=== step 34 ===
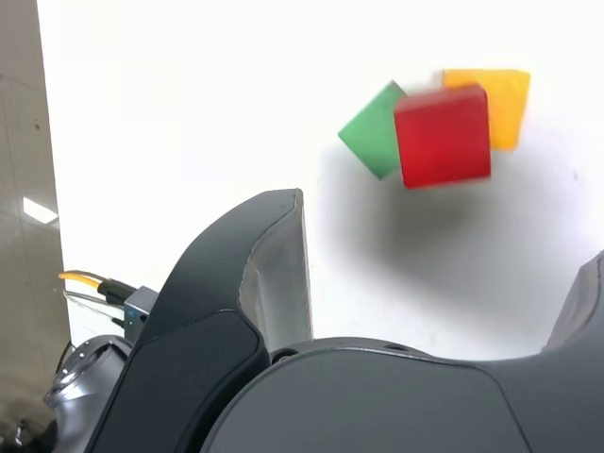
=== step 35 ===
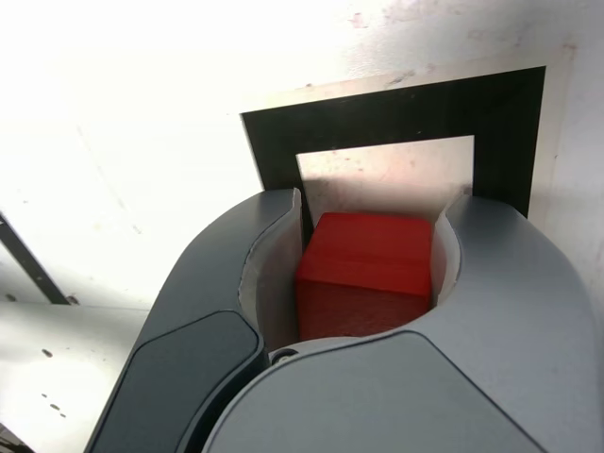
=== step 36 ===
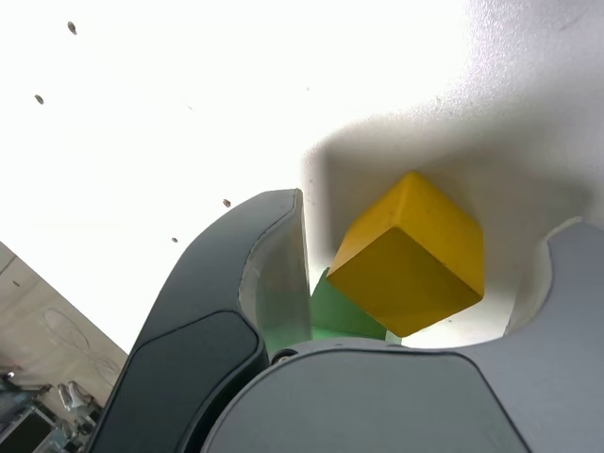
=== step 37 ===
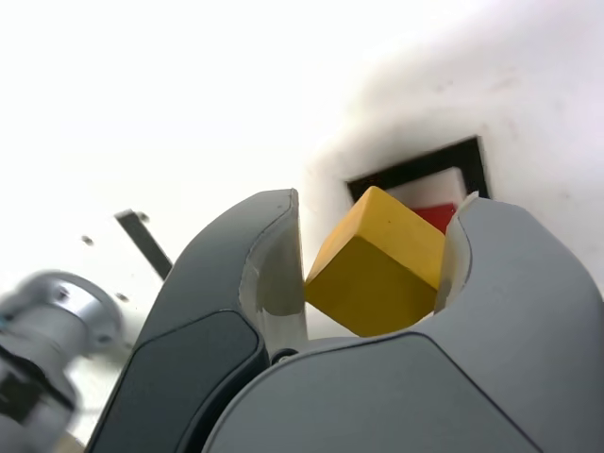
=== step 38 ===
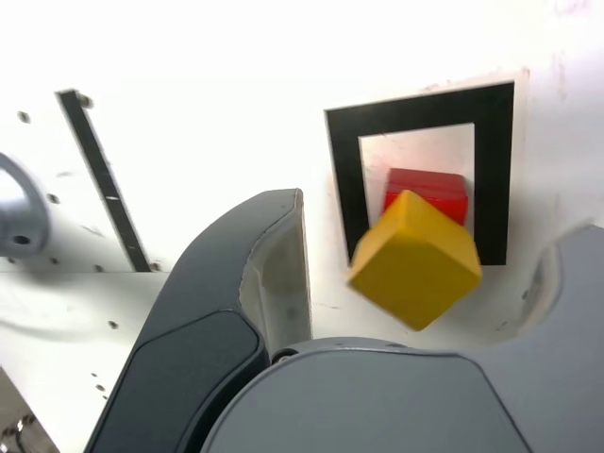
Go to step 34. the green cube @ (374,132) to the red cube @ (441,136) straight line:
7.2 cm
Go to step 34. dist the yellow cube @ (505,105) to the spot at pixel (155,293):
35.9 cm
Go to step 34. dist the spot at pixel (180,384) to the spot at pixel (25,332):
252.3 cm
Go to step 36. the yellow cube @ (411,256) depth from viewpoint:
12.3 cm
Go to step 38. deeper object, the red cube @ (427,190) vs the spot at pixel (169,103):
the spot at pixel (169,103)
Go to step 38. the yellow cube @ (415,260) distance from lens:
15.1 cm
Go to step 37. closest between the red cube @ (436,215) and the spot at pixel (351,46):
the spot at pixel (351,46)
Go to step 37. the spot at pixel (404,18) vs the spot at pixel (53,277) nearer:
the spot at pixel (404,18)
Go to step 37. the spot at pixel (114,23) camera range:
23.7 cm
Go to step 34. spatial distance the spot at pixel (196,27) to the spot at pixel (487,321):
31.6 cm
